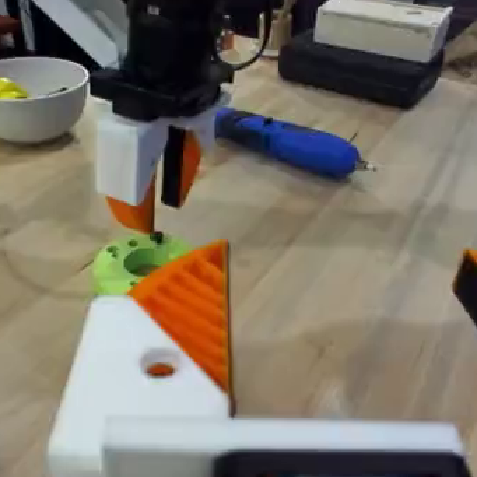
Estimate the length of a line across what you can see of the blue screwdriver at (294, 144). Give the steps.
Real span ≈ 4.1 cm
Edges: (289, 163), (300, 128)
Span in pixels = √((300 - 289)² + (163 - 128)²) = 37 px
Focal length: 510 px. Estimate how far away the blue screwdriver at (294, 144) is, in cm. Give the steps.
Depth = focal length · real span / span in pixels = 510 · 4.1 / 37 = 56.5 cm
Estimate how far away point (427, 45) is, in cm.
75.8
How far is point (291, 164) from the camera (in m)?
0.610
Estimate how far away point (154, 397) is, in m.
0.124
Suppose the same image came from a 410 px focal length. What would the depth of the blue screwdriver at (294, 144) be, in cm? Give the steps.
Depth = focal length · real span / span in pixels = 410 · 4.1 / 37 = 45.4 cm
